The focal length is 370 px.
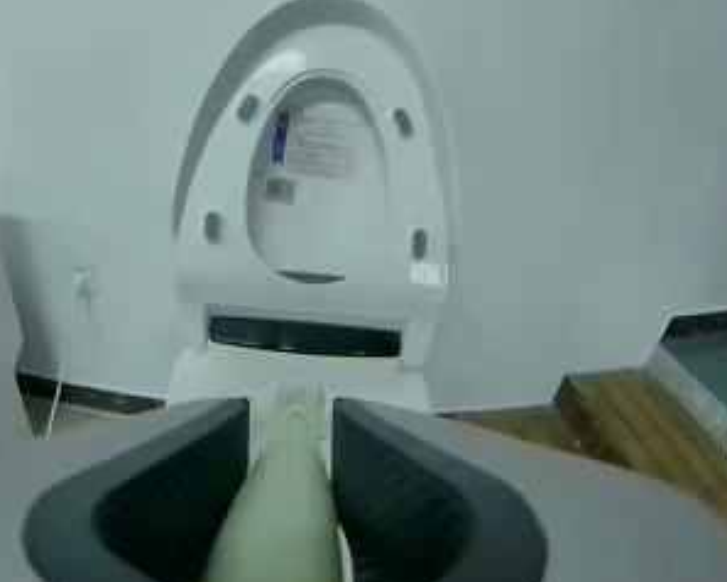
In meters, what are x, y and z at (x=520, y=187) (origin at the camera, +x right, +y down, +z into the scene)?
(0.323, -0.200, 0.717)

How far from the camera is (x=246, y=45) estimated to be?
0.44m

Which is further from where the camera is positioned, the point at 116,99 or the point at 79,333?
the point at 79,333

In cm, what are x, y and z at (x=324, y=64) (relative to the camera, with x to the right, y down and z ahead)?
(-4.8, -32.7, 46.7)

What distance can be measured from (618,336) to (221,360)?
3.504 ft

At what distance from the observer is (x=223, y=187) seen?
46.4cm

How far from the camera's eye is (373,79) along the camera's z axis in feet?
1.60

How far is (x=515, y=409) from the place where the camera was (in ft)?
3.50

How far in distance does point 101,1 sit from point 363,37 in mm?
467

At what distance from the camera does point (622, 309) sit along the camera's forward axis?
0.96 m

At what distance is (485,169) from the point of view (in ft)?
2.25

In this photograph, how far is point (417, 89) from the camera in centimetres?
50.7

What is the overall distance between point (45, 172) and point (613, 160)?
3.942ft

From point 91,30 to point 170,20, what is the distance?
0.15 metres

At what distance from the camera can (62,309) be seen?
690 millimetres

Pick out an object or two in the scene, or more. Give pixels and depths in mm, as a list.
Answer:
- toilet [319, 187]: 557 mm

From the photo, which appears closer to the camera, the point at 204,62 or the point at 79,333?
the point at 204,62

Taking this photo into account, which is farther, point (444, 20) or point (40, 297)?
point (40, 297)
